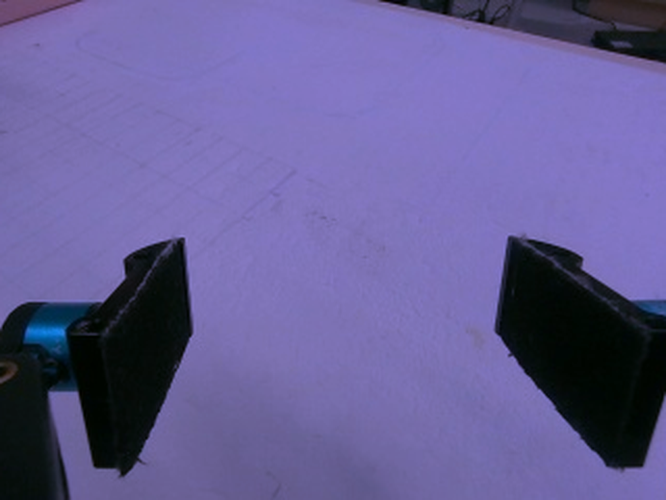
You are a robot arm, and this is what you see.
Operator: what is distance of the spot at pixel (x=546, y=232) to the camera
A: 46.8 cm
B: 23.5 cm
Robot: B
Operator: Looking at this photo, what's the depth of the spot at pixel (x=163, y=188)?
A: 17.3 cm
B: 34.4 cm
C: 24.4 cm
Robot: C
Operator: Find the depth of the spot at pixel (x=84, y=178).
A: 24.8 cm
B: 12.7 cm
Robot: A
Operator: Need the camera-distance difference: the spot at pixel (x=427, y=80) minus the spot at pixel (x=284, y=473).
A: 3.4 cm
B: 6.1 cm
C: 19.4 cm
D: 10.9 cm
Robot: C
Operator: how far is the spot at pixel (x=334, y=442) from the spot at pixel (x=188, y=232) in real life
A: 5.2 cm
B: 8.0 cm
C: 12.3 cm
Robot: C
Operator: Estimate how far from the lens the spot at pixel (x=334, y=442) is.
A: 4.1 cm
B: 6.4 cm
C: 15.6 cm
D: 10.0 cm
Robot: C
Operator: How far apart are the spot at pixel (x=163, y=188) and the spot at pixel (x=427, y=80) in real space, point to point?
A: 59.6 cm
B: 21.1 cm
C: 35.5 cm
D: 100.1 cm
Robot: B
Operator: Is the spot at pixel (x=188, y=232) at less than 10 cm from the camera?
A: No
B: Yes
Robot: A
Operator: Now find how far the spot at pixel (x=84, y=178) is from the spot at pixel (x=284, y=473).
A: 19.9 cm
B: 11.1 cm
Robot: A
